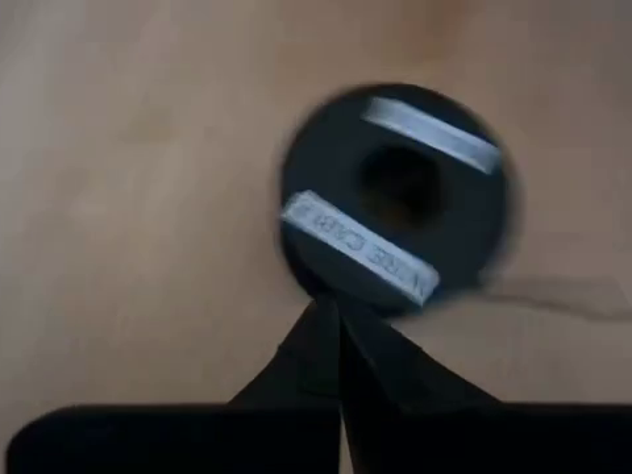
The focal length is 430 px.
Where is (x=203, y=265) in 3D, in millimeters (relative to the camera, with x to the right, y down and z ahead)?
(-38, 10, 144)

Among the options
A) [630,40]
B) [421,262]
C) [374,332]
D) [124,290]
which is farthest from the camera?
[630,40]

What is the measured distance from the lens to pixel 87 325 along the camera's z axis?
13.6cm

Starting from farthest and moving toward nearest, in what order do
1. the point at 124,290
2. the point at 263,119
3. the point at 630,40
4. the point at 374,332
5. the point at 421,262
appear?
1. the point at 630,40
2. the point at 263,119
3. the point at 124,290
4. the point at 421,262
5. the point at 374,332

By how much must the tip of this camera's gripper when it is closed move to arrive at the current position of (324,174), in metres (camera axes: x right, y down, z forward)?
(-0.003, -0.038, 0.014)

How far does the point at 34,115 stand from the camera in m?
0.157

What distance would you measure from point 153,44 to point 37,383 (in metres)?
0.133

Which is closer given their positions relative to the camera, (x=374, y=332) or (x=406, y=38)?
(x=374, y=332)

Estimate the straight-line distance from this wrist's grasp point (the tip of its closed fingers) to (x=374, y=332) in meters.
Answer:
0.028

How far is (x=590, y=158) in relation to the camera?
0.166 meters

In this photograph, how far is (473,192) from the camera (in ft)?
0.402

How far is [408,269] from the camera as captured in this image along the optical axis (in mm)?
116

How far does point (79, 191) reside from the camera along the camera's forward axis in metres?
0.149

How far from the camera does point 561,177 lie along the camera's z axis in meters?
0.163

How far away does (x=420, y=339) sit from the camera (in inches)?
5.58

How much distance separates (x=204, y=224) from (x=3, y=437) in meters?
0.090

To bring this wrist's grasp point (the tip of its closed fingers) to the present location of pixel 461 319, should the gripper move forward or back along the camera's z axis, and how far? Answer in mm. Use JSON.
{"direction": "forward", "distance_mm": 35}

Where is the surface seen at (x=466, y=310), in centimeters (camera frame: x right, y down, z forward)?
(5.1, 2.5, 14.5)

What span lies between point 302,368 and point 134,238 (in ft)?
0.331

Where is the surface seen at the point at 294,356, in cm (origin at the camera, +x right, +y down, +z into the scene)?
(-0.4, 2.0, 7.2)

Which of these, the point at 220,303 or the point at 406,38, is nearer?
the point at 220,303

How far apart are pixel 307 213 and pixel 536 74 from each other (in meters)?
0.124

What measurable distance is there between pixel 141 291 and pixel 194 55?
0.096 meters

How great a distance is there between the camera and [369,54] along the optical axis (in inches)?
6.88

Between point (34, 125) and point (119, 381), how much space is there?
0.331 feet

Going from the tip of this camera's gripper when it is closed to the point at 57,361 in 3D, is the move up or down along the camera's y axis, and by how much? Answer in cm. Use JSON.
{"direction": "down", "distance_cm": 2.0}

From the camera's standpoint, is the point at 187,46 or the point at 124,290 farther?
the point at 187,46
